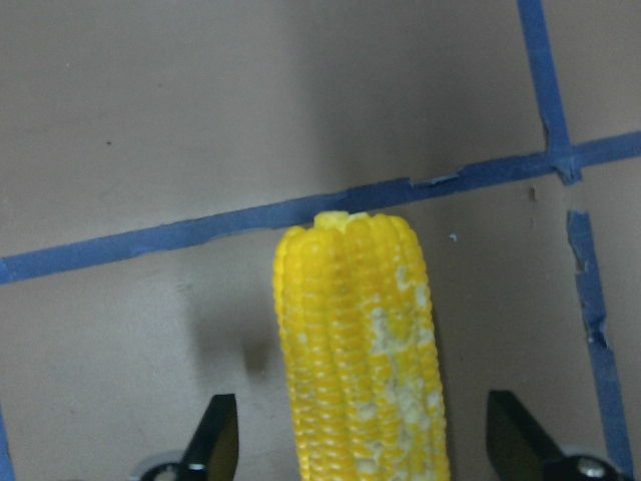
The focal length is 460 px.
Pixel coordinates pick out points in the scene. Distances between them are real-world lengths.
Going straight from pixel (498, 65) to pixel (439, 188) covers 2.1 inches.
The distance from the camera to pixel (260, 153) is 7.0 inches.
From pixel (90, 292) to pixel (115, 237) it is 0.9 inches.
